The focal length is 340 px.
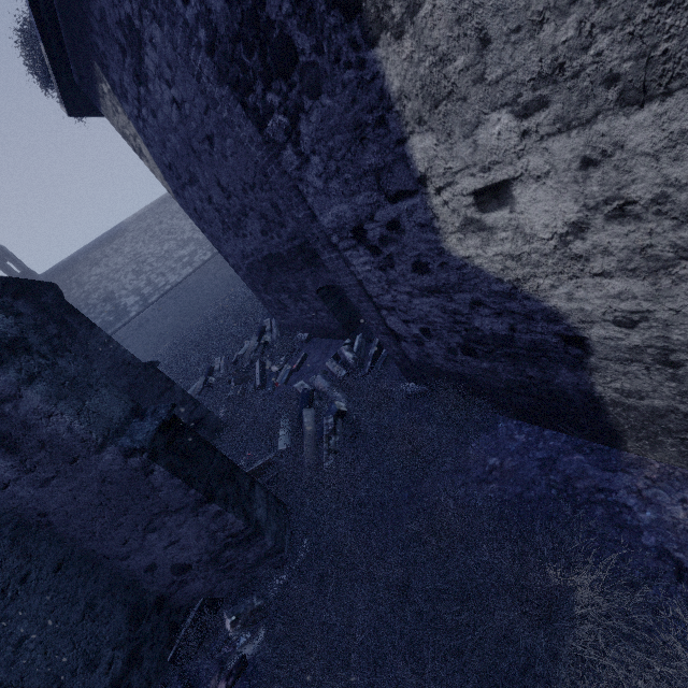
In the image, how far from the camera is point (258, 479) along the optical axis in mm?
4941

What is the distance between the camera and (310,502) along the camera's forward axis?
12.5 ft

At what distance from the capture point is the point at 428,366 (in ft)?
13.6

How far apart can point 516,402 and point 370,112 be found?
2853mm

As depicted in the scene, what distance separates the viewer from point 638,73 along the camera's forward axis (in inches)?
51.0

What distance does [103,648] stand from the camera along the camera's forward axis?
3074 millimetres

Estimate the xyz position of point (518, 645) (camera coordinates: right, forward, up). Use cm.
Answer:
(113, 222, -194)

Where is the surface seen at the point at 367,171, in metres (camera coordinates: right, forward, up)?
(0.17, 2.59, 1.30)

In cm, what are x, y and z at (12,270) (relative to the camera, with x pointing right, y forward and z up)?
(-2461, 2553, 547)

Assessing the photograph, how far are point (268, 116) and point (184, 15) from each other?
95cm

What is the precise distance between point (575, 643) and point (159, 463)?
125 inches

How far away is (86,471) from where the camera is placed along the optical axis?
287 cm

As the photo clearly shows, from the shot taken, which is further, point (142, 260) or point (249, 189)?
point (142, 260)

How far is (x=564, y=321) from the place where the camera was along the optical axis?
233 centimetres

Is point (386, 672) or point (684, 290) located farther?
point (386, 672)

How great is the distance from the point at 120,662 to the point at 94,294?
28528 mm

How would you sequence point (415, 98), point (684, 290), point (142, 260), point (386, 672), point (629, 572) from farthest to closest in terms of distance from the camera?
point (142, 260), point (386, 672), point (629, 572), point (415, 98), point (684, 290)

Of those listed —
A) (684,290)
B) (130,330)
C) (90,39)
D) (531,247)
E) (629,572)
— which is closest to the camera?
(684,290)

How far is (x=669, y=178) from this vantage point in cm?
145

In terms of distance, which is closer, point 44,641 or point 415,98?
point 415,98

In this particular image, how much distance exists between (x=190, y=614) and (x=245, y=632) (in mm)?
843

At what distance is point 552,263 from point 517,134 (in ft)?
2.55

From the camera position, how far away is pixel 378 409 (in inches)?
187
